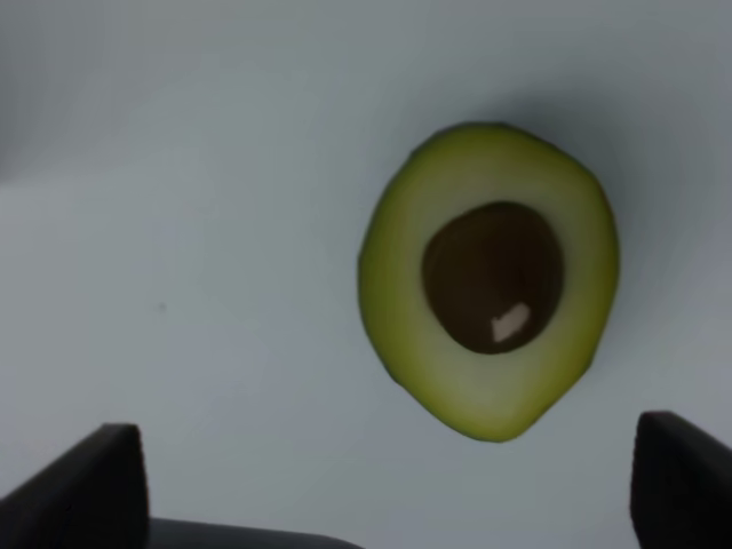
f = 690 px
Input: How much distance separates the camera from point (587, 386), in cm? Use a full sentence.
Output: The camera sees point (587, 386) at a depth of 22.6 centimeters.
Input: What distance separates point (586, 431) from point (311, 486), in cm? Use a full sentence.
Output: The 3D distance between point (586, 431) and point (311, 486) comes to 10.5 centimeters.
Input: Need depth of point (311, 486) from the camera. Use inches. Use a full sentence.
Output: Point (311, 486) appears at a camera distance of 10.5 inches.
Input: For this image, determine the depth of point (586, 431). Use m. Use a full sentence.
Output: The camera sees point (586, 431) at a depth of 0.231 meters.
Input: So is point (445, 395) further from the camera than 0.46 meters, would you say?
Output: No.
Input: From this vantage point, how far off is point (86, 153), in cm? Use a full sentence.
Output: Looking through the camera, point (86, 153) is about 25.2 centimeters away.
